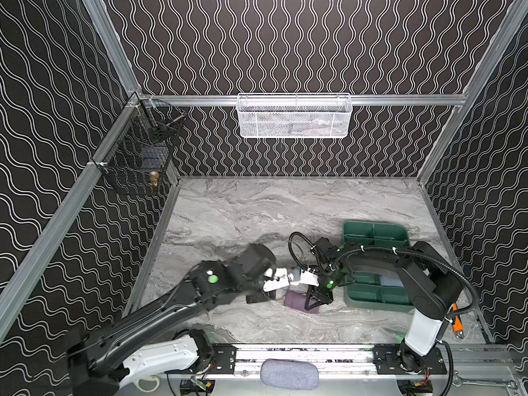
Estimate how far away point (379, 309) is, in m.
0.855
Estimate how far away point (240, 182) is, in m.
1.218
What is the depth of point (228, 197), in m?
1.157
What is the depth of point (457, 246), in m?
1.021
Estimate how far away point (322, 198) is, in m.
1.157
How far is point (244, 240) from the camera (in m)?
1.018
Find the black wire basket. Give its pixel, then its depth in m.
(137, 155), 0.950 m
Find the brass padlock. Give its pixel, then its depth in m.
(153, 174), 0.835 m
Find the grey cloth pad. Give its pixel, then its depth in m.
(281, 373), 0.713 m
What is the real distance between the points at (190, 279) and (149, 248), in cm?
67.8
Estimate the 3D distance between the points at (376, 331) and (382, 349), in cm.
5.5
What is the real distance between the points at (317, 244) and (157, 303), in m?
0.468
